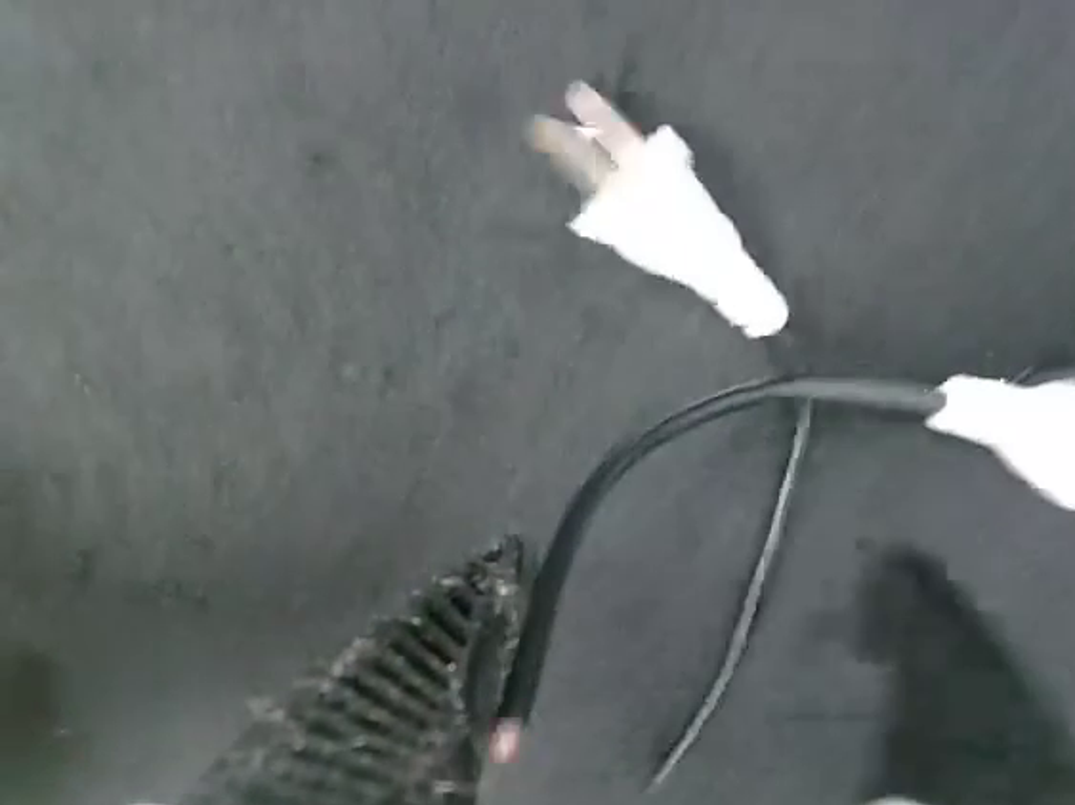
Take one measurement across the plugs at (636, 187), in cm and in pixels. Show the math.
Real span ≈ 4.8 cm
Edges: (527, 123), (749, 255)
Apparent span = √((749 − 527)² + (255 − 123)²) = 258 px
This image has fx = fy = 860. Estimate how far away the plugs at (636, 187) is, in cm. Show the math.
Depth = focal length × real span ÷ apparent span = 860 × 4.8 ÷ 258 = 16.0 cm
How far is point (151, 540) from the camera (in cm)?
19.9
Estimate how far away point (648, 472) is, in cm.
18.9
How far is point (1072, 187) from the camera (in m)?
0.162
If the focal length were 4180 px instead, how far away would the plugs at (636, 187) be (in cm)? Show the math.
Depth = focal length × real span ÷ apparent span = 4180 × 4.8 ÷ 258 = 77.8 cm
